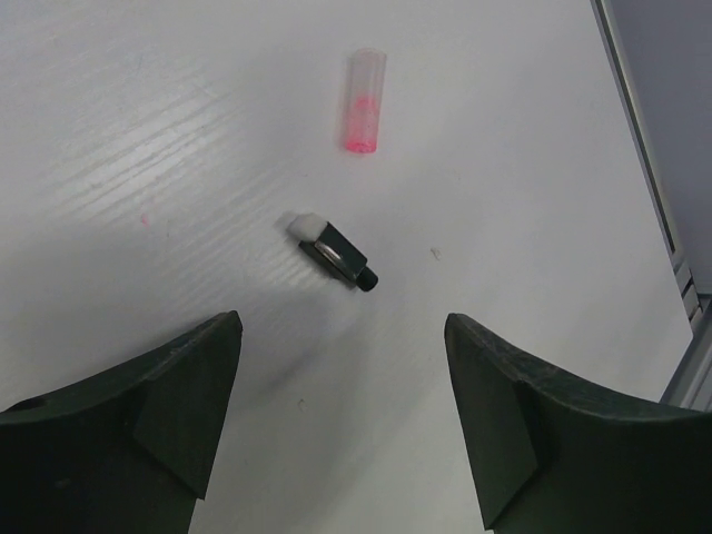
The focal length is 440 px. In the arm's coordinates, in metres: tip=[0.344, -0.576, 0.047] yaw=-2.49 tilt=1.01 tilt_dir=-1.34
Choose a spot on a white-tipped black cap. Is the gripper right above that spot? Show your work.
White-tipped black cap: pixel (339, 256)
Spot straight below the gripper: (312, 315)
Offset right in the picture ≈ 0.005 m
Offset up in the picture ≈ 0.023 m
Picture right, in the arm's axes = (cos(yaw), sin(yaw)) = (cos(-2.49), sin(-2.49)) = (-0.795, -0.606)
Picture up, in the arm's axes = (-sin(yaw), cos(yaw)) = (0.606, -0.795)
Move = offset right * picture right + offset up * picture up = 0.005 * (-0.795, -0.606) + 0.023 * (0.606, -0.795) = (0.010, -0.021) m
New position = tip + move = (0.344, -0.576) + (0.010, -0.021) = (0.354, -0.597) m
Distance to move = sqrt(0.010^2 + (-0.021)^2) = 0.023 m
Lined up (within 0.02 m)? 0.023 >= 0.02, so no
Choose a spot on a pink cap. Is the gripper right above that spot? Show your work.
Pink cap: pixel (364, 100)
Spot straight below the gripper: (312, 315)
Offset right in the picture ≈ 0.019 m
Offset up in the picture ≈ 0.085 m
Picture right, in the arm's axes = (cos(yaw), sin(yaw)) = (cos(-2.49), sin(-2.49)) = (-0.795, -0.606)
Picture up, in the arm's axes = (-sin(yaw), cos(yaw)) = (0.606, -0.795)
Move = offset right * picture right + offset up * picture up = 0.019 * (-0.795, -0.606) + 0.085 * (0.606, -0.795) = (0.036, -0.079) m
New position = tip + move = (0.344, -0.576) + (0.036, -0.079) = (0.380, -0.655) m
Distance to move = sqrt(0.036^2 + (-0.079)^2) = 0.087 m
Lined up (within 0.02 m)? 0.087 >= 0.02, so no
